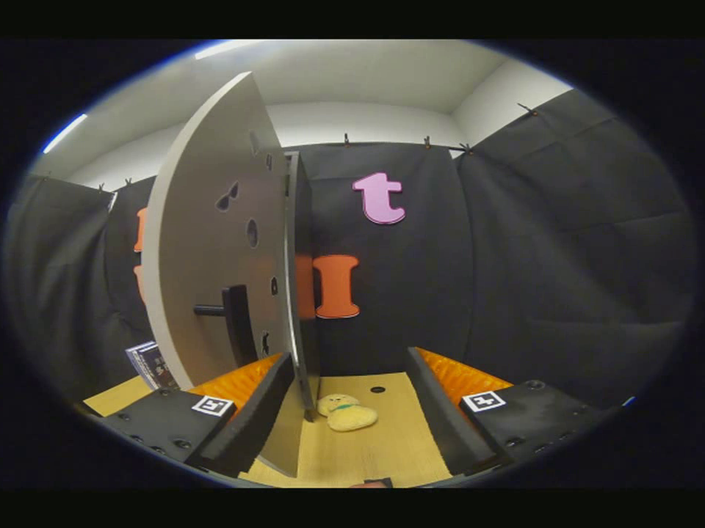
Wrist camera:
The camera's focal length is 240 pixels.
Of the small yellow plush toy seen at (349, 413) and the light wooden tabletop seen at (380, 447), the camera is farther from the small yellow plush toy.
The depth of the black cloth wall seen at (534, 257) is 27.2 inches.
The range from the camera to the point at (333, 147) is 40.0 inches.
